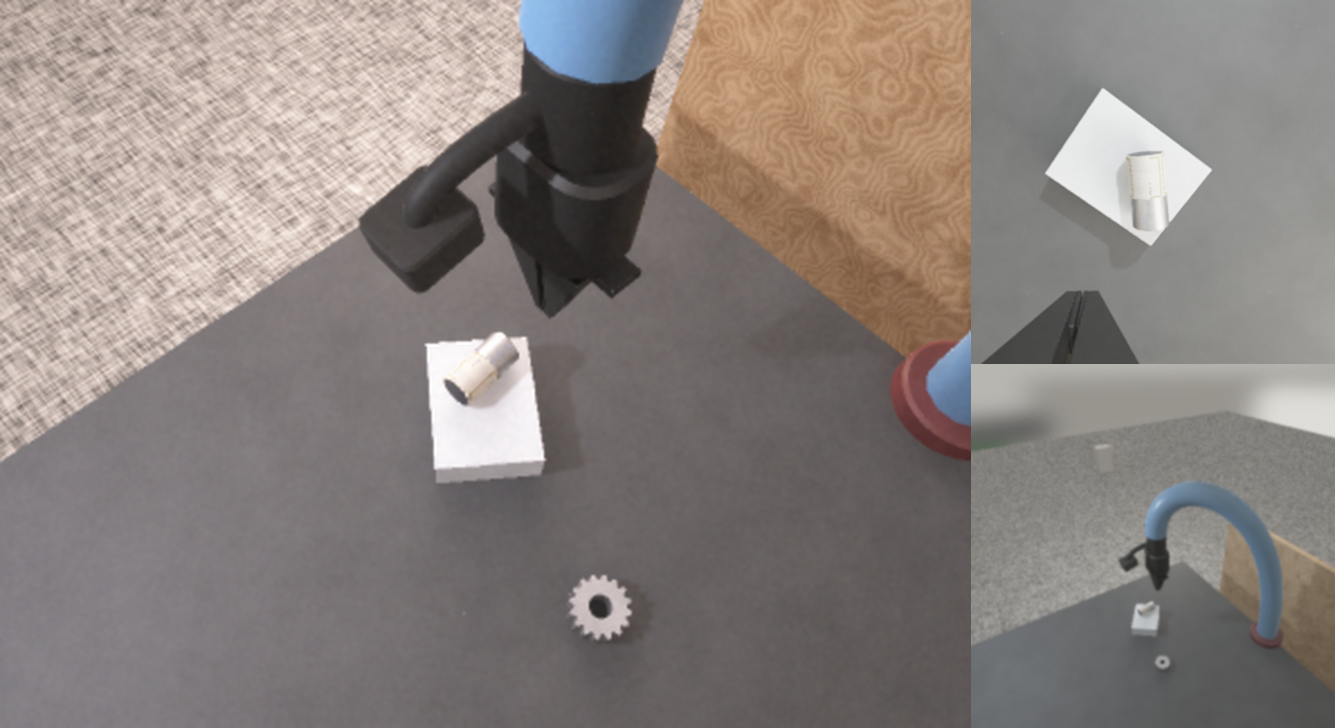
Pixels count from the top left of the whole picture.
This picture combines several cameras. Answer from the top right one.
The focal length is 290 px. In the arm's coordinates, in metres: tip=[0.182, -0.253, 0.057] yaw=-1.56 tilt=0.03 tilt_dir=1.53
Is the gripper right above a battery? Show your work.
Battery: pixel (1147, 190)
Spot straight below the gripper: (1106, 214)
Gap right in the picture: about 0.029 m
Gap up in the picture: about 0.026 m
Picture right, in the arm's axes = (cos(yaw), sin(yaw)) = (cos(-1.56), sin(-1.56)) = (0.011, -1.000)
Picture up, in the arm's axes = (-sin(yaw), cos(yaw)) = (1.000, 0.011)
Move = gap right * picture right + gap up * picture up = 0.029 * (0.011, -1.000) + 0.026 * (1.000, 0.011) = (0.026, -0.029) m
Goal = tip + move = (0.182, -0.253) + (0.026, -0.029) = (0.208, -0.282) m
Length of the move = sqrt(0.026^2 + (-0.029)^2) = 0.039 m
Lined up (within 0.02 m)? 0.039 >= 0.02, so no
